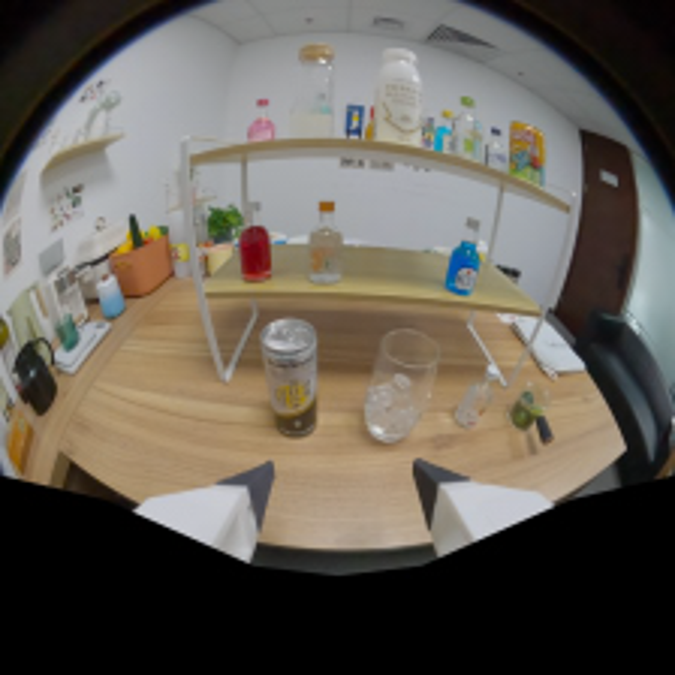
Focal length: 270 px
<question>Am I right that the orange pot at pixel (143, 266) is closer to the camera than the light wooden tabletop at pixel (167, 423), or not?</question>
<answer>Nope</answer>
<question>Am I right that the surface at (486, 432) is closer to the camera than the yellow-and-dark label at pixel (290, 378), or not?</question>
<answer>Nope</answer>
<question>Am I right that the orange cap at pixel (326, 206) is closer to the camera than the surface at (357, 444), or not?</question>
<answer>Yep</answer>
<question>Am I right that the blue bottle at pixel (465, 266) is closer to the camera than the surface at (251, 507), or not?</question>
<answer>Nope</answer>
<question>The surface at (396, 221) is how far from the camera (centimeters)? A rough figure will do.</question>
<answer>The depth is 192 centimeters.</answer>
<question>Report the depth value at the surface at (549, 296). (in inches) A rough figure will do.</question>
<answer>It's about 11 inches away.</answer>
